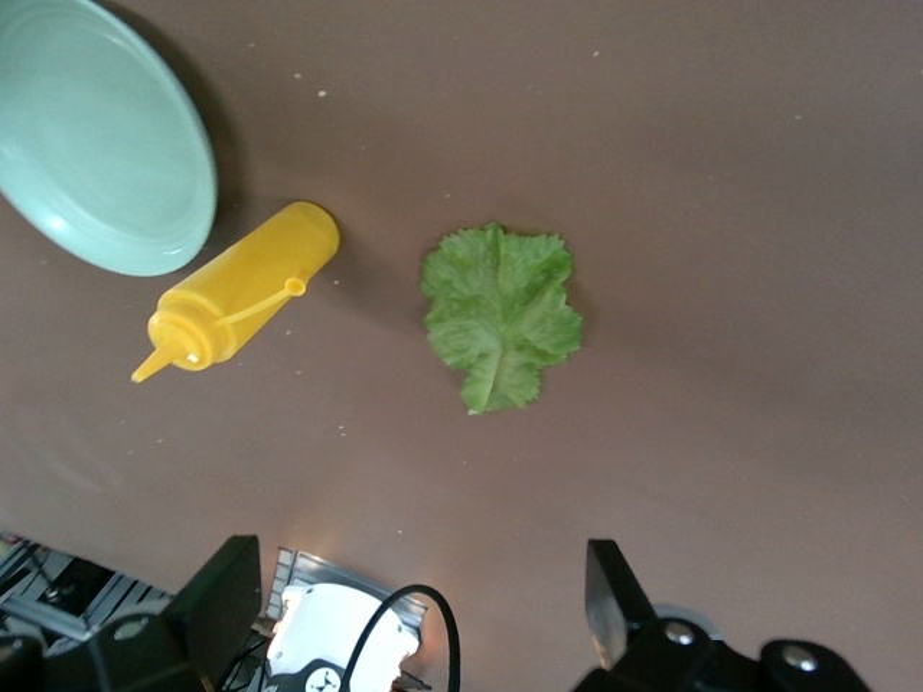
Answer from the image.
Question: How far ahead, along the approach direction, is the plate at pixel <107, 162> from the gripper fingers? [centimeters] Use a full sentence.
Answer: The approach depth from the fingertips to the plate at pixel <107, 162> is about 27.4 cm.

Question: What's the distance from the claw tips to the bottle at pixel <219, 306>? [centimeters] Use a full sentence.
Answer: Right now, the bottle at pixel <219, 306> is 19.1 cm from the gripper tips.

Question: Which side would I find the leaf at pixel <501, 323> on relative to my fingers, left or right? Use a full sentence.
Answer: To reach the leaf at pixel <501, 323>, the hand has to go right.

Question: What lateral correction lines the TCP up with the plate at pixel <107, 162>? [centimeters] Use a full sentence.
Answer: To be in line with the plate at pixel <107, 162>, the fingertips should slide 25.5 cm left.

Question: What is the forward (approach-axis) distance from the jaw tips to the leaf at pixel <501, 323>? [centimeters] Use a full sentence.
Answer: The forward offset of the leaf at pixel <501, 323> from the gripper's fingertips along the tool axis is 24.7 cm.

